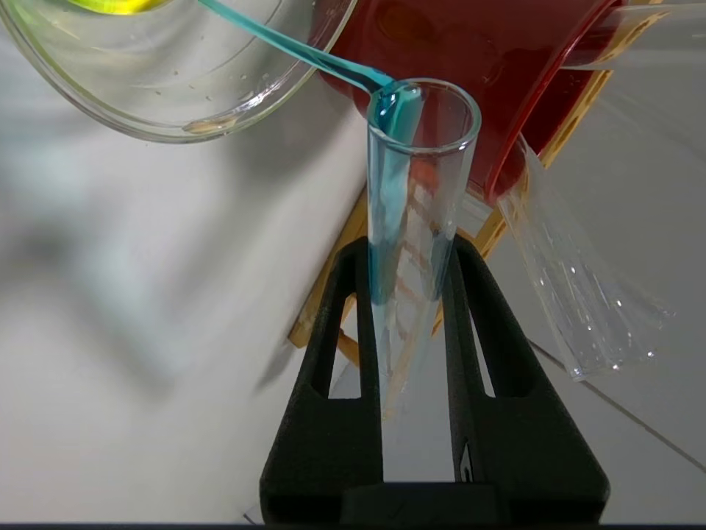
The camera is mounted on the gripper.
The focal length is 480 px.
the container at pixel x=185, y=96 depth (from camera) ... 11.6cm
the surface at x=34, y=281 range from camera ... 14.8cm
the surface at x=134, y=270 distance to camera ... 18.2cm
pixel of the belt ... No belt in view
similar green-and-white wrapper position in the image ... Not found
